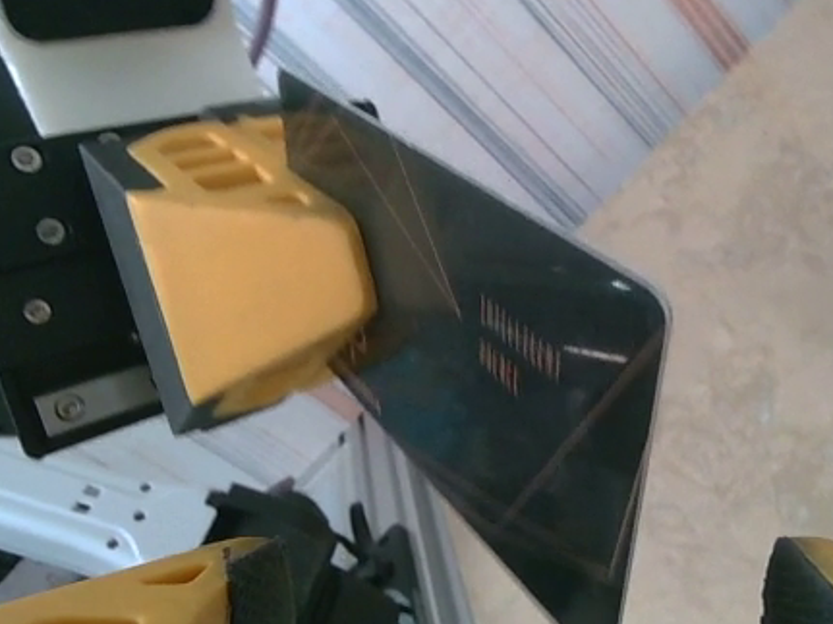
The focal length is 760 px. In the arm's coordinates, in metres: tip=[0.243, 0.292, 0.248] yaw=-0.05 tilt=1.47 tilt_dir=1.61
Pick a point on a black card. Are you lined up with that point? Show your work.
Black card: pixel (507, 360)
Where the gripper would land if lowered straight down: (541, 583)
Error right in the picture ≈ 0.014 m, ignoring height (the point only appears left of the landing spot because of the viewpoint)
Error up in the picture ≈ 0.012 m
Picture right, in the arm's axes = (cos(yaw), sin(yaw)) = (cos(-0.05), sin(-0.05)) = (0.999, -0.050)
Picture up, in the arm's axes = (-sin(yaw), cos(yaw)) = (0.050, 0.999)
Move = error right · picture right + error up · picture up = 0.014 · (0.999, -0.050) + 0.012 · (0.050, 0.999) = (0.015, 0.011) m
Goal = tip + move = (0.243, 0.292) + (0.015, 0.011) = (0.258, 0.303) m
Length of the move = √(0.015² + 0.011²) = 0.019 m
Lined up (within 0.02 m)? 0.019 < 0.02, so yes
